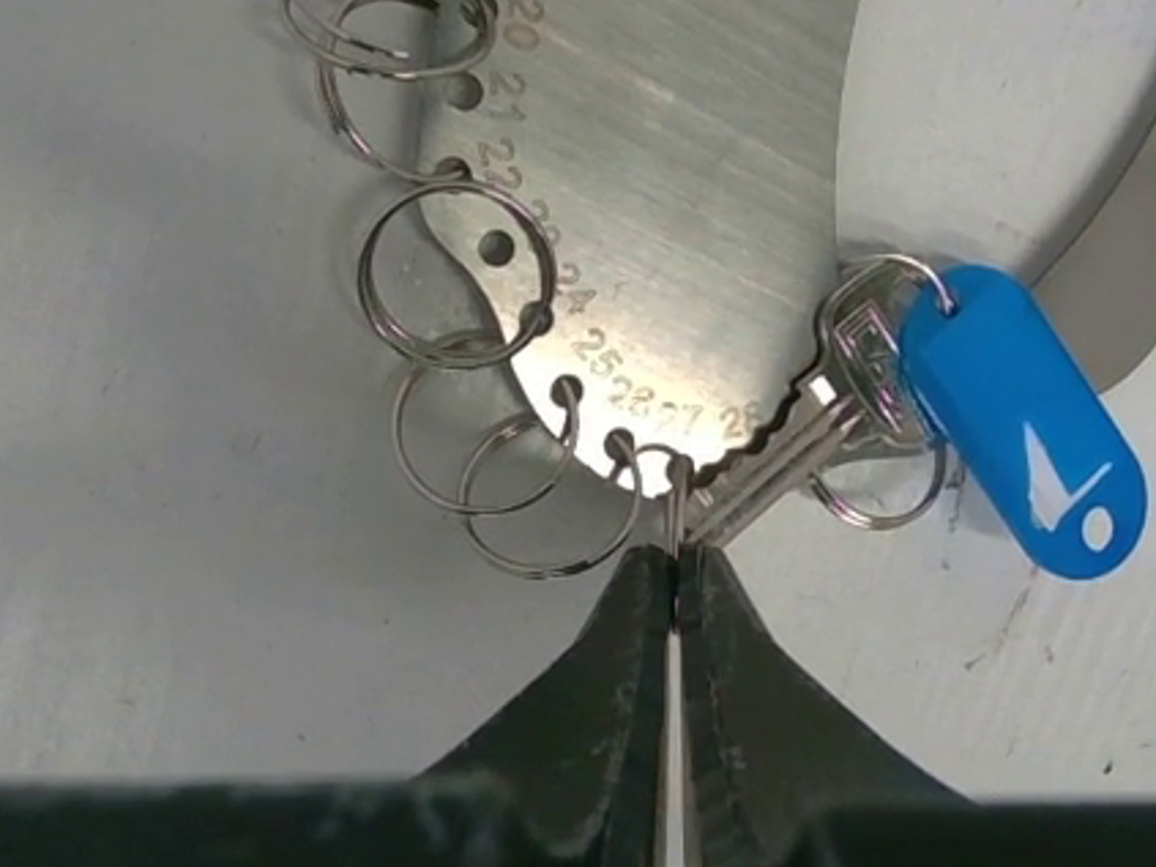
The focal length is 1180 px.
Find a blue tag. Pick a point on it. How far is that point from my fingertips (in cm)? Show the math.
Where the fingertips would meet: at (674, 570), depth ≈ 14.9 cm
Blue tag: at (993, 376), depth ≈ 15.7 cm
Ahead = object depth - fingertip depth = 15.7 - 14.9 = 0.8 cm
Right of the fingertips ≈ 4.2 cm
Down from the fingertips ≈ -2.5 cm
Straight-line distance = √(ahead² + right² + down²) = √(0.8² + 4.2² + (-2.5)²) = 5.0 cm
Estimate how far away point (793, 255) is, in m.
0.157
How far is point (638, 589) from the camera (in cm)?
12.4
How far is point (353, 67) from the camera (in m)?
0.138
